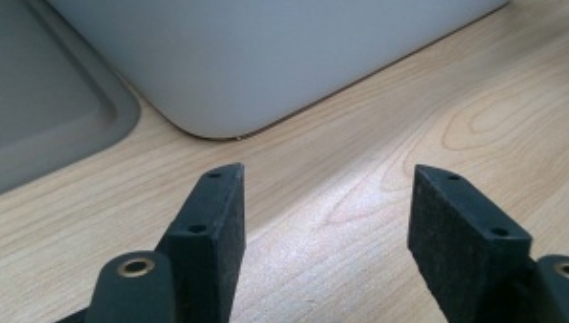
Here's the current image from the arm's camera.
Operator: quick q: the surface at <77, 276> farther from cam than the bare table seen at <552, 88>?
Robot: Nope
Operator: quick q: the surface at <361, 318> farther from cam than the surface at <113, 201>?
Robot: Nope
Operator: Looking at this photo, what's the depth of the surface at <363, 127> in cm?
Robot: 20.2 cm
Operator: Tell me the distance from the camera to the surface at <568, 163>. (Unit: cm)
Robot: 19.3 cm
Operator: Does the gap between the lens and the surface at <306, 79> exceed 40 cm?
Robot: Nope
